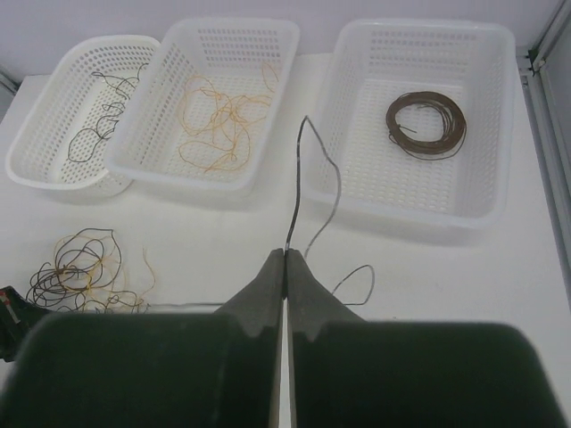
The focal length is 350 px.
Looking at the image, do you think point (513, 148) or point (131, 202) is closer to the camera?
point (513, 148)

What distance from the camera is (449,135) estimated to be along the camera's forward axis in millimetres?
570

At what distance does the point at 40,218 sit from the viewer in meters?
0.667

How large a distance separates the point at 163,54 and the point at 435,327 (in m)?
0.733

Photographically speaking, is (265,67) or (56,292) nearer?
(56,292)

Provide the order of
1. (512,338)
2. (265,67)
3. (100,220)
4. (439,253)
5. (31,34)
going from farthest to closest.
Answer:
(31,34)
(265,67)
(100,220)
(439,253)
(512,338)

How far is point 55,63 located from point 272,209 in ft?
2.192

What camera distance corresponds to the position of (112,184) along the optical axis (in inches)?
24.02

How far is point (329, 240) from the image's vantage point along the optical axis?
0.546 m

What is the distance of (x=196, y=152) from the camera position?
655 millimetres

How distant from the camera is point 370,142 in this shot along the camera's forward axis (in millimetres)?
601

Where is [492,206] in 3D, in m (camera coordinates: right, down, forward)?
(0.252, -0.015, 0.424)

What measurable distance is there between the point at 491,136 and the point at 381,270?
0.246m

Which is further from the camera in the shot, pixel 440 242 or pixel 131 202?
pixel 131 202

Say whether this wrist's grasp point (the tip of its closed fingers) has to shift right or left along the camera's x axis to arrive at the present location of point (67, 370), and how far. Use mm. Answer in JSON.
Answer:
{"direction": "left", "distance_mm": 18}

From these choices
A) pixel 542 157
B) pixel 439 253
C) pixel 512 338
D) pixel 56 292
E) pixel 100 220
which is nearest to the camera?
pixel 512 338

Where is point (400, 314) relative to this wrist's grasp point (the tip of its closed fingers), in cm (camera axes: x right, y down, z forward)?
(16.0, 11.6, 33.5)

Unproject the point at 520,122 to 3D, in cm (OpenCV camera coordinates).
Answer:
(38.9, -16.0, 57.2)

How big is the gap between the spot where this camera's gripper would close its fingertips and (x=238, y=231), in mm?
438

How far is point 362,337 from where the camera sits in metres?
0.033

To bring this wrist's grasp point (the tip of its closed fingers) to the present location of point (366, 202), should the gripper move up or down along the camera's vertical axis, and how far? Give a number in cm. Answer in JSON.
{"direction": "up", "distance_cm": 3.8}

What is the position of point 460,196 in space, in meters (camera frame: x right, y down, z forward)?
(0.265, -0.033, 0.526)

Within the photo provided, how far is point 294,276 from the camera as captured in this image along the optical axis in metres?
0.108

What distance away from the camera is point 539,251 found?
19.10 inches

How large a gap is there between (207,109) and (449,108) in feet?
1.472

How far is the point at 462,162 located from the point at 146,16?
645 mm

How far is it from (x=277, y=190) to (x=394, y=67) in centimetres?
31.3
